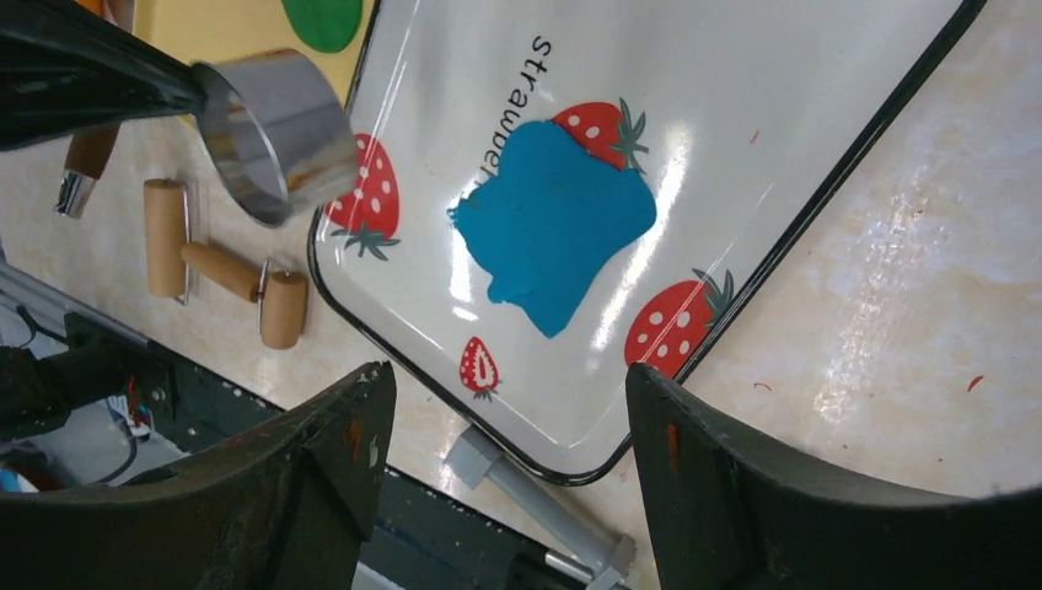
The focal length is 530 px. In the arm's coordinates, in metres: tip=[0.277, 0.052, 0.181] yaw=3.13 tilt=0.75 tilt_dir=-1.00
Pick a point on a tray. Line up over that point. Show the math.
Tray: pixel (768, 86)
Where the gripper would land: (647, 266)
Error right in the picture ≈ 0.051 m
Error up in the picture ≈ 0.091 m
Picture right, in the arm's axes = (cos(yaw), sin(yaw)) = (cos(3.13), sin(3.13)) = (-1.000, 0.012)
Picture up, in the arm's axes = (-sin(yaw), cos(yaw)) = (-0.012, -1.000)
Move = error right * picture right + error up * picture up = 0.051 * (-1.000, 0.012) + 0.091 * (-0.012, -1.000) = (-0.052, -0.090) m
Target = tip + move = (0.277, 0.052) + (-0.052, -0.090) = (0.225, -0.038) m
Length of the move = sqrt((-0.052)^2 + (-0.090)^2) = 0.104 m
Lined up before the move (within 0.02 m)? 0.104 >= 0.02, so no
